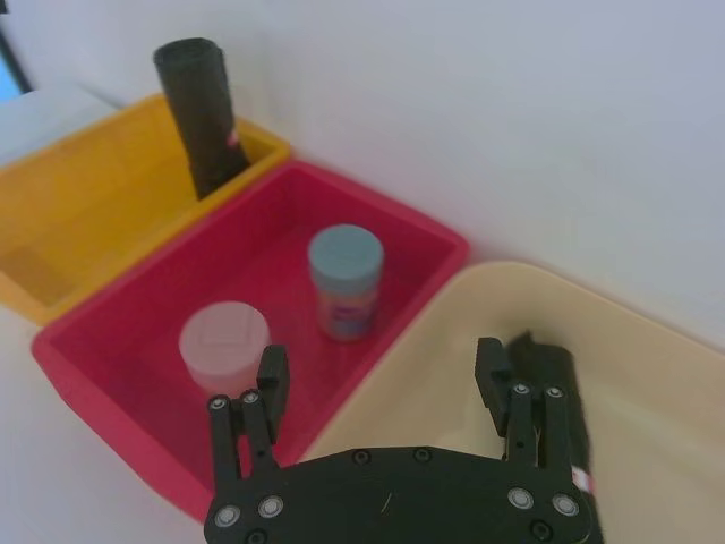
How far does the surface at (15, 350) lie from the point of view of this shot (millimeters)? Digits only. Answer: 327
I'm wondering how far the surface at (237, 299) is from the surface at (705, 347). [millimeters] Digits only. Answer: 325
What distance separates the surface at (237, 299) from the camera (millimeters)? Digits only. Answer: 366
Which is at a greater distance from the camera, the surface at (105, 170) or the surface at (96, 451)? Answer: surface at (105, 170)
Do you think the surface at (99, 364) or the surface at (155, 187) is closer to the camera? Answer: surface at (99, 364)
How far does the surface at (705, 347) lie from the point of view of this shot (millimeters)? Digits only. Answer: 263
